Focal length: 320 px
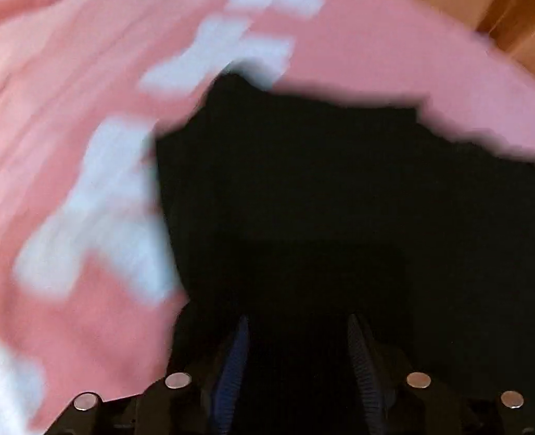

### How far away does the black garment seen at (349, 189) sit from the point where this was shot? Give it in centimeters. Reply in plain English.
In camera coordinates, the black garment seen at (349, 189) has a depth of 16.3 centimetres.

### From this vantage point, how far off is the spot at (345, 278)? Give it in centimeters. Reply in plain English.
From the viewpoint of this photo, the spot at (345, 278) is 14.0 centimetres away.

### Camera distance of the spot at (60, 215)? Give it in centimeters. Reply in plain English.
From the lens, the spot at (60, 215) is about 13.5 centimetres away.

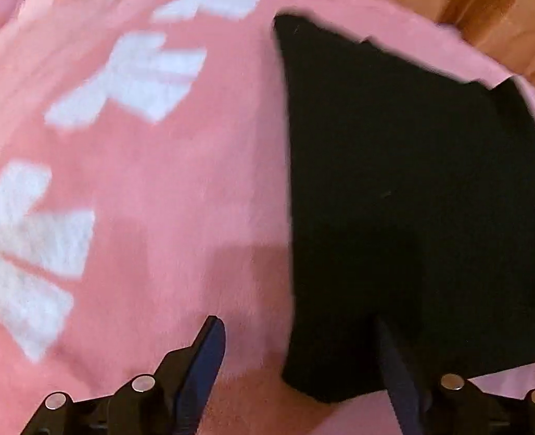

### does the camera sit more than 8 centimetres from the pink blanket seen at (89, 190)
yes

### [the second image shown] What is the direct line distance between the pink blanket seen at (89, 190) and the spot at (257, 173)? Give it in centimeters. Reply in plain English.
The straight-line distance between the pink blanket seen at (89, 190) and the spot at (257, 173) is 8.4 centimetres.

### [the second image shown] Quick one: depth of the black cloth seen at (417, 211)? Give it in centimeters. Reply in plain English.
The black cloth seen at (417, 211) lies at roughly 14.0 centimetres from the camera.

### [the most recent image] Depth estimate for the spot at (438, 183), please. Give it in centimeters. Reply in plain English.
The spot at (438, 183) lies at roughly 15.0 centimetres from the camera.

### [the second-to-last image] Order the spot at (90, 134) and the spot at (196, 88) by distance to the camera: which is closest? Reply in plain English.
From the camera's viewpoint, the closer of the spot at (90, 134) and the spot at (196, 88) is the spot at (90, 134).

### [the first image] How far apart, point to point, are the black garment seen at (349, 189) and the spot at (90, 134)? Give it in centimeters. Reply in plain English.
Taking depth into account, the black garment seen at (349, 189) and the spot at (90, 134) are 15.1 centimetres apart.

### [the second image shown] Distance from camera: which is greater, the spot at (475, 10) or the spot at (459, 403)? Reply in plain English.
Given the spot at (475, 10) and the spot at (459, 403), the farther one from the lens is the spot at (475, 10).

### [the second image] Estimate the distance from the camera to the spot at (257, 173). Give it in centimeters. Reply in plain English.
The image puts the spot at (257, 173) at a depth of 15.4 centimetres.

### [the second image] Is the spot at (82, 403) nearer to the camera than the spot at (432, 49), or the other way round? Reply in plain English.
Of the spot at (432, 49) and the spot at (82, 403), nearest the camera position is the spot at (82, 403).

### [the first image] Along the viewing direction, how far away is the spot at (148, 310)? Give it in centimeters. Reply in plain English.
The spot at (148, 310) sits 12.0 centimetres from the camera.

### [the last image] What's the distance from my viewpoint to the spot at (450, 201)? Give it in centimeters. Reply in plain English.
The camera sees the spot at (450, 201) at a depth of 14.6 centimetres.

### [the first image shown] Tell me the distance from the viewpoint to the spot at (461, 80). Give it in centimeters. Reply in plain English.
Relative to the camera, the spot at (461, 80) sits at a depth of 25.1 centimetres.

